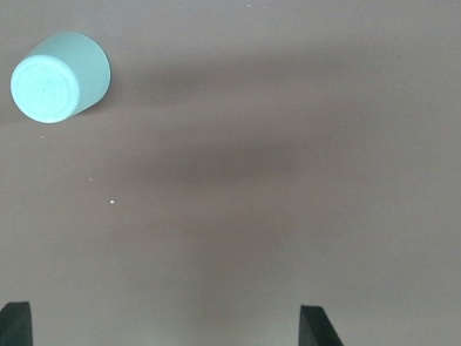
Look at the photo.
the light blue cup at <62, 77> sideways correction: 0.096 m left
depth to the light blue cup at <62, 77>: 0.360 m
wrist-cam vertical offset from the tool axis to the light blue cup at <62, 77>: 0.094 m up
